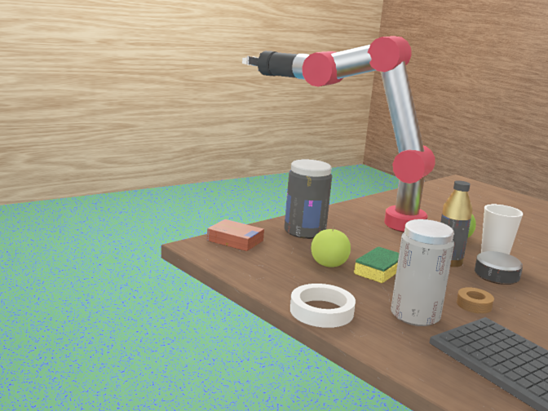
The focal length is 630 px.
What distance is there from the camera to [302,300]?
1.028m

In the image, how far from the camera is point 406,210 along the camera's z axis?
54.56 inches

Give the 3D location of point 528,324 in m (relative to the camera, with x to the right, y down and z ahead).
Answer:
(0.416, 0.194, 1.016)

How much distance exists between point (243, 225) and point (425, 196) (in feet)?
1.971

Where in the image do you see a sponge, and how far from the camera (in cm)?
[377, 264], 113.0 cm

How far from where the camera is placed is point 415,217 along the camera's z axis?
1.380 m

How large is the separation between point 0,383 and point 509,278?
5.196ft

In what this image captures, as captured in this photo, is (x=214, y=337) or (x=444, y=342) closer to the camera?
(x=444, y=342)

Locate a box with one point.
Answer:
(235, 235)

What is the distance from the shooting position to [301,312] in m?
0.968

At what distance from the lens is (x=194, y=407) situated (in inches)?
76.39

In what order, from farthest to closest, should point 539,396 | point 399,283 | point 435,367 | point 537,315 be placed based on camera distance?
point 537,315 → point 399,283 → point 435,367 → point 539,396

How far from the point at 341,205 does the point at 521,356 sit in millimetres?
705

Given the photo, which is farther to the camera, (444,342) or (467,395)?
(444,342)

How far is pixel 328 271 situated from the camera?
3.790 feet

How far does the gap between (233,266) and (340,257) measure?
7.65 inches

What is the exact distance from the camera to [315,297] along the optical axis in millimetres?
1041

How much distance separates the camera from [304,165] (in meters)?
1.279

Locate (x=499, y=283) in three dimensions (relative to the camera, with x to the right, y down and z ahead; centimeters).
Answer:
(41.8, 14.4, 115.5)
